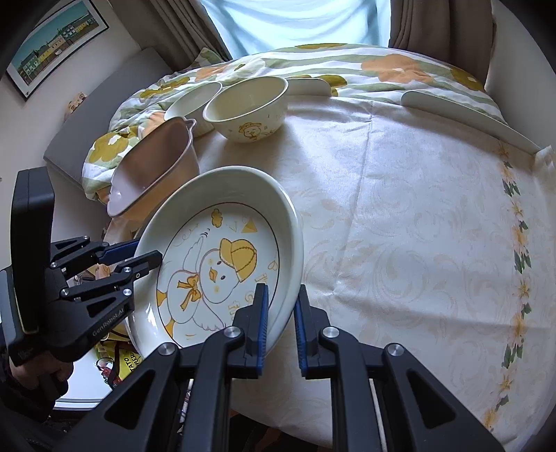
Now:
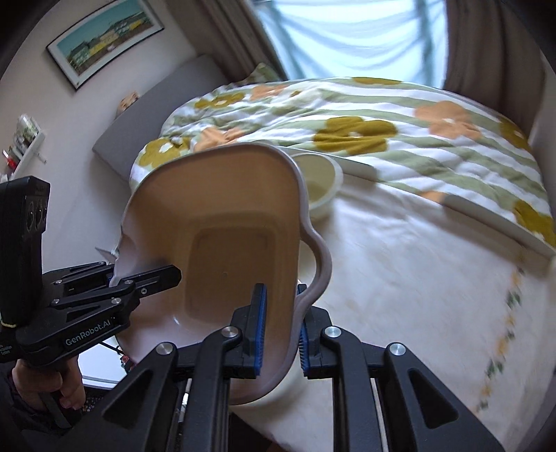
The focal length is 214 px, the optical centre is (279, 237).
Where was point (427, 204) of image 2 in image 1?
[389, 106]
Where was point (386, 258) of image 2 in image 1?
[357, 154]
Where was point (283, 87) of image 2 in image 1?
[227, 64]
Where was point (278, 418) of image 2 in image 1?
[270, 385]
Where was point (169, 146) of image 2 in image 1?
[117, 137]
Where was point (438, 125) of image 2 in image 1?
[388, 73]
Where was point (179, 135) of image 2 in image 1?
[127, 126]
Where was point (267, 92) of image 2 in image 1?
[212, 72]
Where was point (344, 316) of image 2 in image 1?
[325, 221]
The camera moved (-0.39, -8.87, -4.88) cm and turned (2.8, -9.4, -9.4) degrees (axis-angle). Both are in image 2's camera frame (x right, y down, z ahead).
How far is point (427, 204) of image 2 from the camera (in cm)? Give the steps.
In image 1: (389, 106)
Lens distortion: too large to triangulate
Depth by eye ≈ 24.6 cm
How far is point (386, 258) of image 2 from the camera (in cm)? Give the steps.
In image 1: (357, 154)
Lens distortion: too large to triangulate
Depth by eye ≈ 24.2 cm
